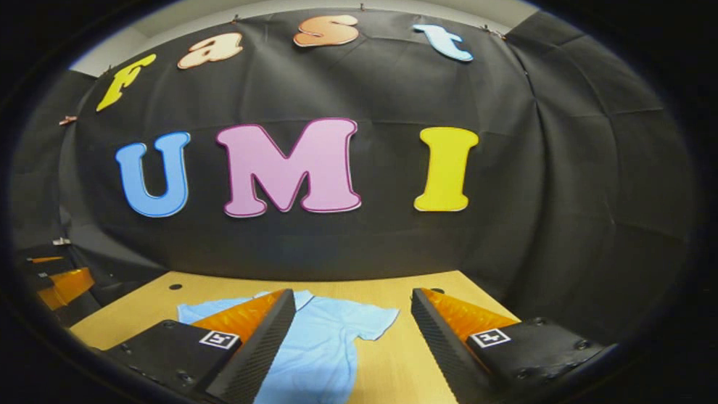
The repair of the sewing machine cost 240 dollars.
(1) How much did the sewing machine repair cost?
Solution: 240 dollars
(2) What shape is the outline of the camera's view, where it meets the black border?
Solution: It is a rounded oval.
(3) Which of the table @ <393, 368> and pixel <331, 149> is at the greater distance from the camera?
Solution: pixel <331, 149>
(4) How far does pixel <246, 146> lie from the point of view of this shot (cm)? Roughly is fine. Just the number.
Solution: 50
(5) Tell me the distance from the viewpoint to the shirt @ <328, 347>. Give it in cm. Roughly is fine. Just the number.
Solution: 34
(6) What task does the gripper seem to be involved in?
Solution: It seems to be handling or folding a shirt on a table.
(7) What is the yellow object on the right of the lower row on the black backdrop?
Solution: It is a large cut-out letter I.
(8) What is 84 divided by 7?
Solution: 84 divided by 7 is 12.
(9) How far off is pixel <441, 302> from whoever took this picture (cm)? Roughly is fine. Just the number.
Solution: 12
